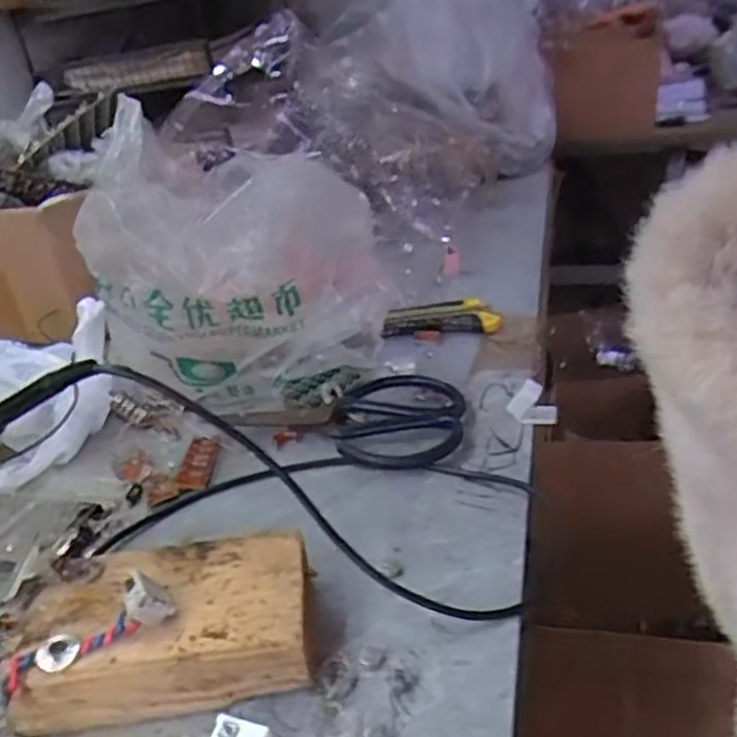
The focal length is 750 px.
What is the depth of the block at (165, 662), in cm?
38.7
